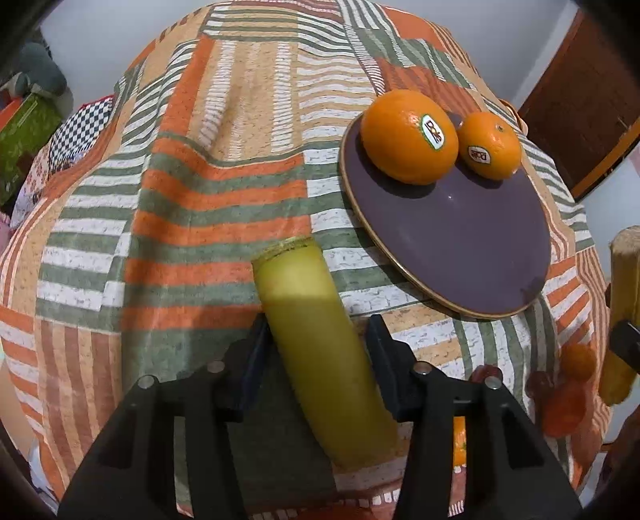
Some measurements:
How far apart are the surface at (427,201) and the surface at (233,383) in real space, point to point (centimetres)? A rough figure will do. Just about 15 centimetres.
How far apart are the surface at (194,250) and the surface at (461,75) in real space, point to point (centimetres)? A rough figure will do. Just about 46 centimetres.
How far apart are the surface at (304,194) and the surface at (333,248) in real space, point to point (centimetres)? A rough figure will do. Just about 4 centimetres.
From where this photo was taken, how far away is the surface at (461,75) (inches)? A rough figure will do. The depth is 11 inches.
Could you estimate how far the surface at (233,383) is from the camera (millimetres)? The camera is 71 millimetres from the surface at (233,383).
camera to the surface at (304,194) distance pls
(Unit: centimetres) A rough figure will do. About 15 centimetres.
